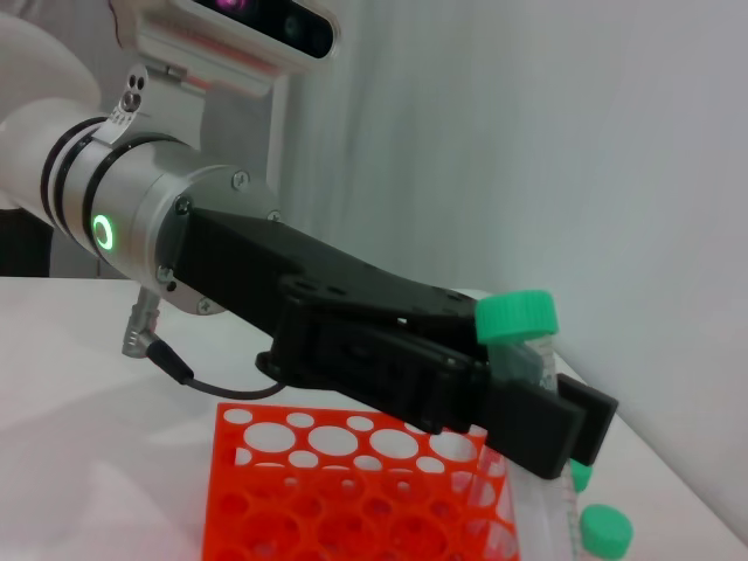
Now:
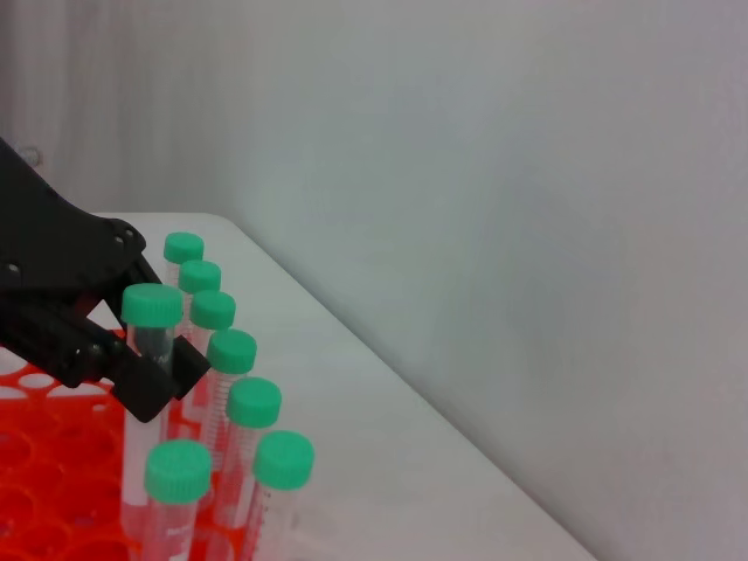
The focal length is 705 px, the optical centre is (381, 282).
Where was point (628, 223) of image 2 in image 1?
out of view
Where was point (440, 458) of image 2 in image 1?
out of view
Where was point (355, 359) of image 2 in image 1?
[643, 460]
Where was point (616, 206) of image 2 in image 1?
out of view
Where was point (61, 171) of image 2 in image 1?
[333, 227]
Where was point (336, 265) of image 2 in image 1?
[620, 355]
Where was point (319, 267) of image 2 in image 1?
[600, 353]
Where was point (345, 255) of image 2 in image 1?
[632, 346]
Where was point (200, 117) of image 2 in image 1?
[478, 192]
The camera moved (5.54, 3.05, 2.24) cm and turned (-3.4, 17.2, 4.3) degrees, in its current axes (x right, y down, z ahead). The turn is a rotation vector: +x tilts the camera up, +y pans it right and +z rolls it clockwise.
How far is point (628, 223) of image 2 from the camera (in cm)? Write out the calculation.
Match in image 1: out of view, so can't triangulate
Depth ≈ 37.8 cm
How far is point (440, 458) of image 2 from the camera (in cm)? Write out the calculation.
Match in image 1: out of view, so can't triangulate
Depth ≈ 45.7 cm
